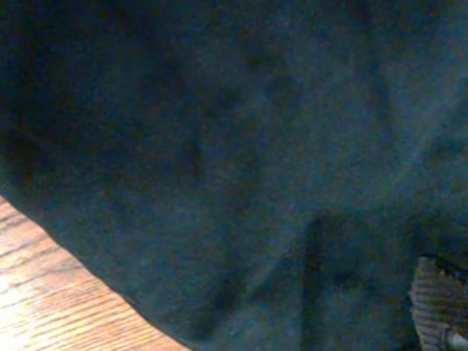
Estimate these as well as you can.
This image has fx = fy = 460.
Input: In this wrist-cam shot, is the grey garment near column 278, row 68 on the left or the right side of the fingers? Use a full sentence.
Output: To line up with the grey garment near column 278, row 68, the gripper must shift right.
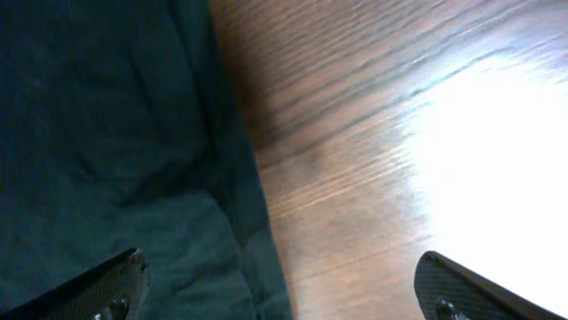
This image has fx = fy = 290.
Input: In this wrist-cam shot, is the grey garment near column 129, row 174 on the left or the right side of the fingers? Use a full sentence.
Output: To line up with the grey garment near column 129, row 174, the gripper must shift left.
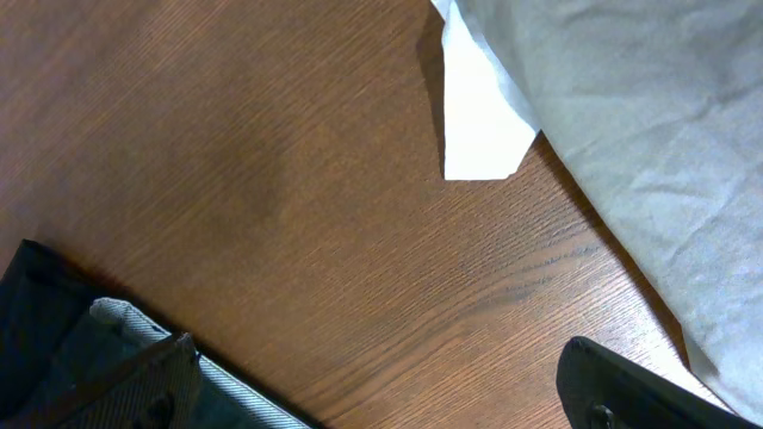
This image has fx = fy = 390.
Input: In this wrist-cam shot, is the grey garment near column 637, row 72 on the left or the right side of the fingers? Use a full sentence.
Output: To line up with the grey garment near column 637, row 72, the gripper must shift right.
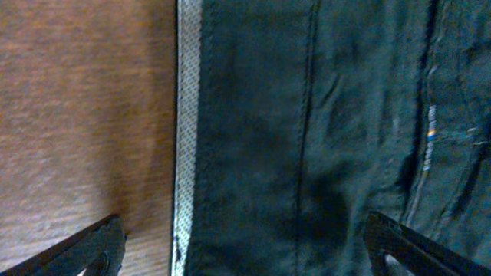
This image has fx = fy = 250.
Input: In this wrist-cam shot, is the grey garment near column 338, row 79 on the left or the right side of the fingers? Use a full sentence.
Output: To line up with the grey garment near column 338, row 79, the gripper must shift right.
